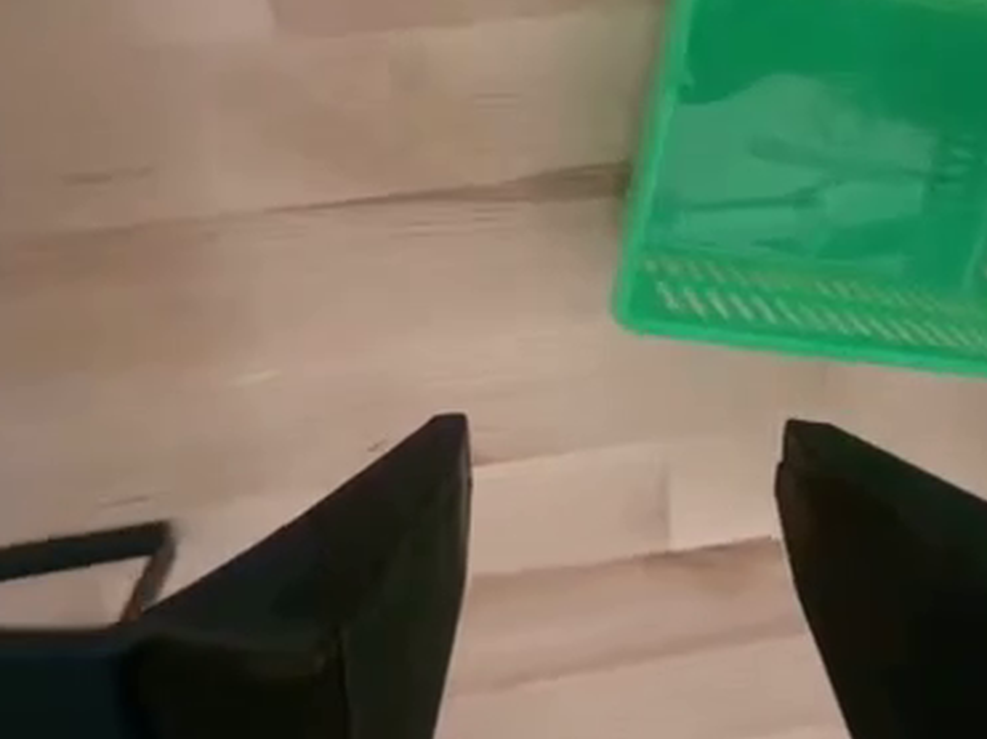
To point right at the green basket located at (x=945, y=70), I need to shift 115 mm right and 27 mm up.
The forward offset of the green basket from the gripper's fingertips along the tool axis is 185 mm.
